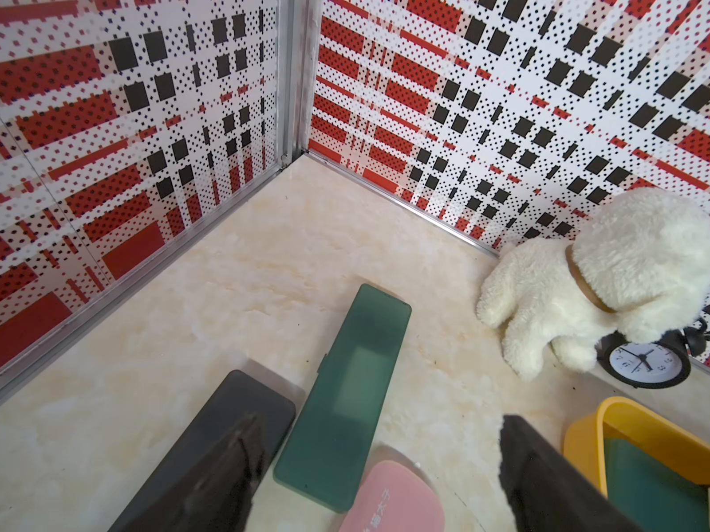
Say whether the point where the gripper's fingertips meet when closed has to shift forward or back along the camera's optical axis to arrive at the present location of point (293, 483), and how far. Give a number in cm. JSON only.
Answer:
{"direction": "forward", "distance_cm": 14.2}

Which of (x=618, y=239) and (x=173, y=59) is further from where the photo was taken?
(x=173, y=59)

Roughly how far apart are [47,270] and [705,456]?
0.673 m

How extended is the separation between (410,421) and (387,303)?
119 mm

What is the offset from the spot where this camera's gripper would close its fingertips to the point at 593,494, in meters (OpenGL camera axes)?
(0.043, 0.004, 0.035)

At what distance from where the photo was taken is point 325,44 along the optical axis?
43.7 centimetres

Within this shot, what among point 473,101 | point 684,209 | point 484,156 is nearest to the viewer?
point 684,209

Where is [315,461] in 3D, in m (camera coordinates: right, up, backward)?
(-0.031, -0.151, -0.251)

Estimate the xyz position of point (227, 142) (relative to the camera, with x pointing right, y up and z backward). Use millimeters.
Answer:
(-174, 160, -428)

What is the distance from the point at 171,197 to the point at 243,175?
0.131m

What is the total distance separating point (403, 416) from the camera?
30.5 cm

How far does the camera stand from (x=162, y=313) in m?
0.316

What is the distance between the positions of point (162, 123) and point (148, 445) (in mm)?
286

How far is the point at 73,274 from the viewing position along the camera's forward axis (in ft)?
1.064

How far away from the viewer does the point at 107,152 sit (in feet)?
0.964

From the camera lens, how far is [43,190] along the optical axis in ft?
0.871

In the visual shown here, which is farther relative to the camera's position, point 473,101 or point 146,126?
point 473,101

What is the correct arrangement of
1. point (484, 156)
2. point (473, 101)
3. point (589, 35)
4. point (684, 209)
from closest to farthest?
point (684, 209), point (589, 35), point (473, 101), point (484, 156)

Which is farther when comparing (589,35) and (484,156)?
(484,156)

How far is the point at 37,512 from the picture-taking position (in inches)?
8.80

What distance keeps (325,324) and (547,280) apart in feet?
0.838

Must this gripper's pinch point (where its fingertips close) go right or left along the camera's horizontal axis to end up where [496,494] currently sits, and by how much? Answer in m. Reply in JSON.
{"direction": "right", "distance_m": 0.128}

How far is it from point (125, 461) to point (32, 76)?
268 millimetres

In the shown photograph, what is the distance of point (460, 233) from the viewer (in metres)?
0.520

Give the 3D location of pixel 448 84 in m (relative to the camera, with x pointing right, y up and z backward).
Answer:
(0.129, 0.232, -0.397)

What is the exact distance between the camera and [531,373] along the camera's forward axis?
0.344 metres

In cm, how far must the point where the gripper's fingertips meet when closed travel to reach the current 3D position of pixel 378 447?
22.2
